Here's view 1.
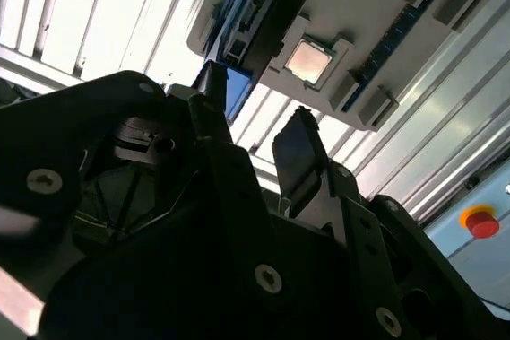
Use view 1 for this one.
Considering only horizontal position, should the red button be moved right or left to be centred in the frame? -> left
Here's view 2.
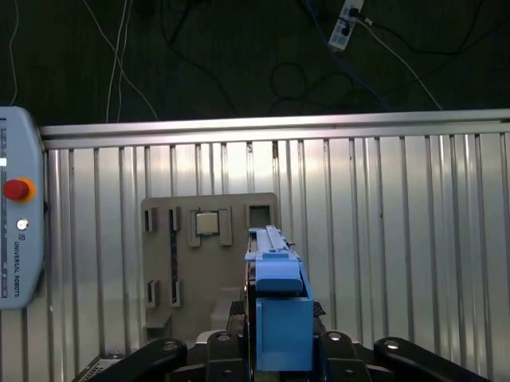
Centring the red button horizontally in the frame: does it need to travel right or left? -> right
